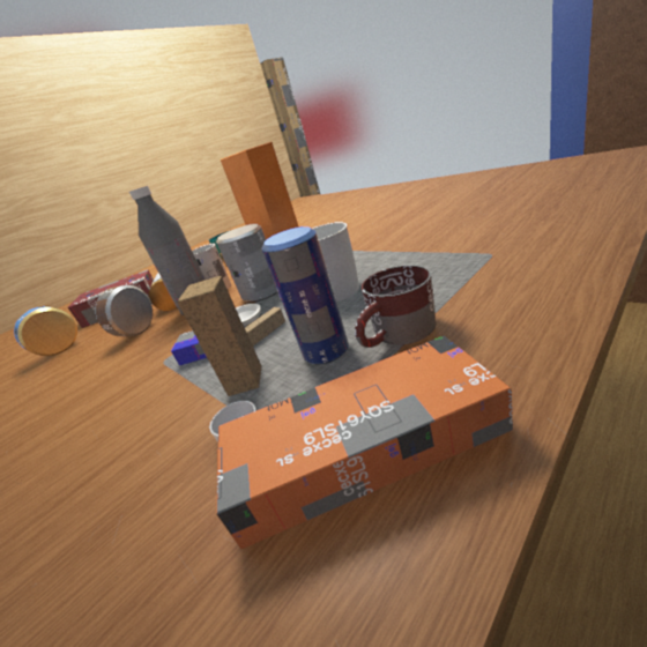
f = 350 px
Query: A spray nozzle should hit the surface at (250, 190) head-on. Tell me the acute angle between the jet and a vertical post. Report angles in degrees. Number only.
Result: 90
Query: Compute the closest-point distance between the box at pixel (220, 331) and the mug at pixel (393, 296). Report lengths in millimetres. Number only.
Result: 110
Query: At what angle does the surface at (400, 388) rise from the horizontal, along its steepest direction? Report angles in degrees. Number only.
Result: 0
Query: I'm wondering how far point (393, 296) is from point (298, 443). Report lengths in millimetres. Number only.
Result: 166
